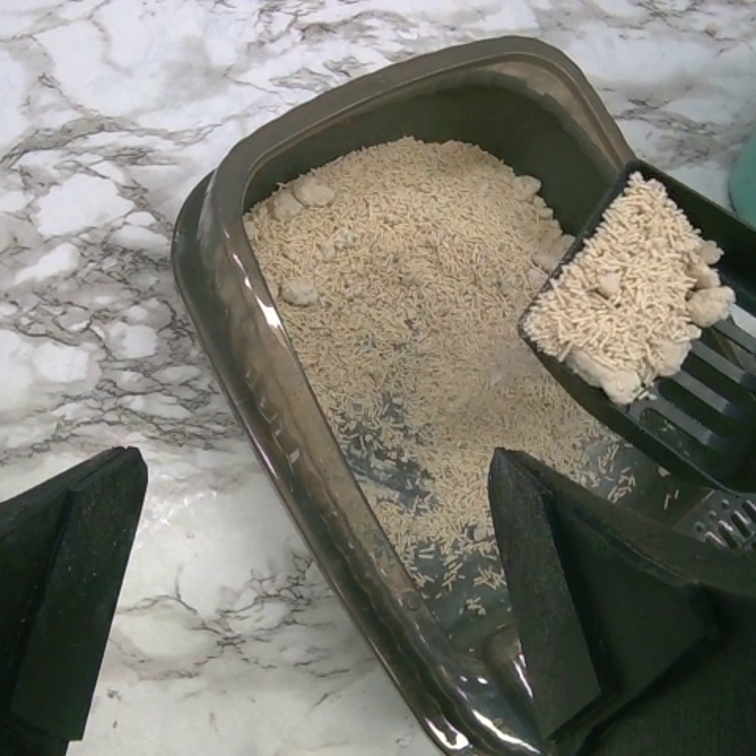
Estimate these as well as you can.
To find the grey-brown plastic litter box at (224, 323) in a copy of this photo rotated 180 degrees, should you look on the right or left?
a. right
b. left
a. right

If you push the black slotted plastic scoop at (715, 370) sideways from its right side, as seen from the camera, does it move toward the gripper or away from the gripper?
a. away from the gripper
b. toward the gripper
b. toward the gripper

